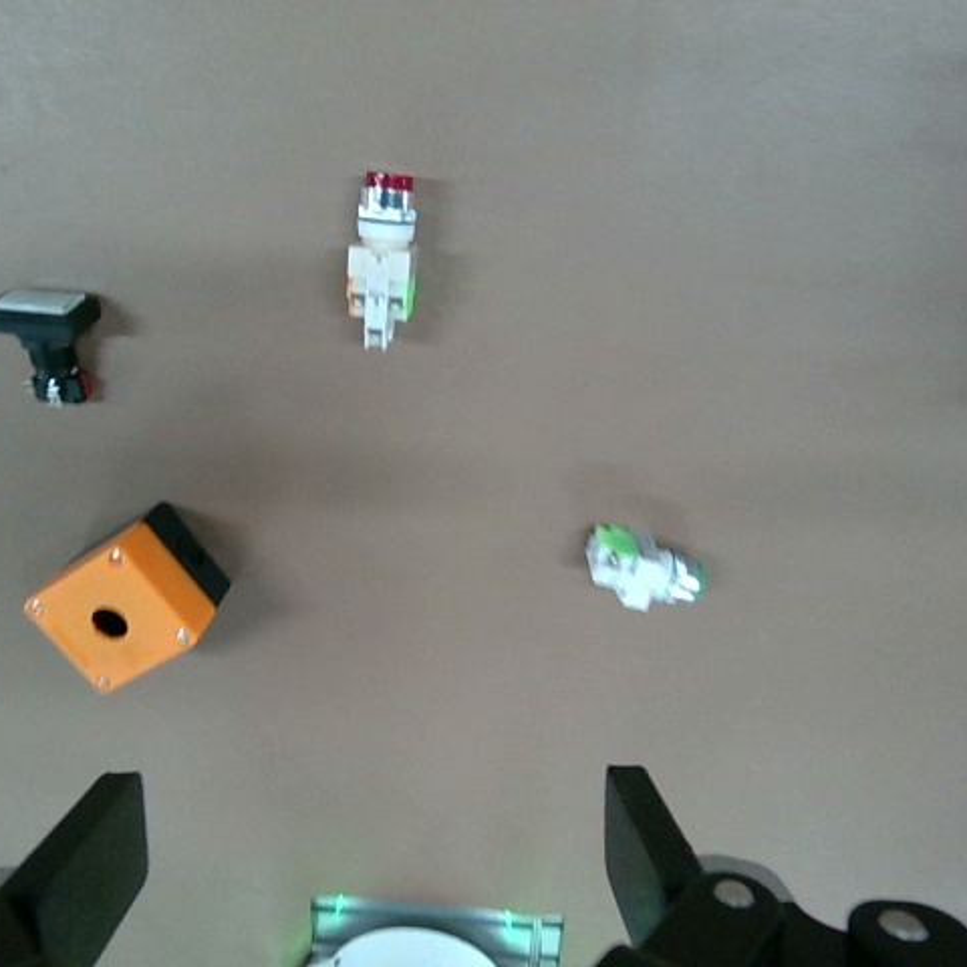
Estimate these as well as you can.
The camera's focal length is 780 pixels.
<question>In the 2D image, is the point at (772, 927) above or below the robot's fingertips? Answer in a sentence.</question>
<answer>The point at (772, 927) appears below the robot's fingertips in the 2D image.</answer>
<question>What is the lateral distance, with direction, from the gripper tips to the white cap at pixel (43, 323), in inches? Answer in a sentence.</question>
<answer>The lateral move that lines the hand up with the white cap at pixel (43, 323) is 7.6 in left.</answer>
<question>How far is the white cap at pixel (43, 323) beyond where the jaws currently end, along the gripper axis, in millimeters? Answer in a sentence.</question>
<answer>Along the tool axis, the white cap at pixel (43, 323) sits beyond the tool tip by 255 mm.</answer>
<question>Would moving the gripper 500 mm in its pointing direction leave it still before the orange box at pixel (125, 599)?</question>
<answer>no</answer>
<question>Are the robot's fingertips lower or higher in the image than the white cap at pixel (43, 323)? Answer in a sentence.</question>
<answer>In the image, the robot's fingertips appear lower than the white cap at pixel (43, 323).</answer>
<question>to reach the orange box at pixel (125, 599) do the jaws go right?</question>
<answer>no</answer>
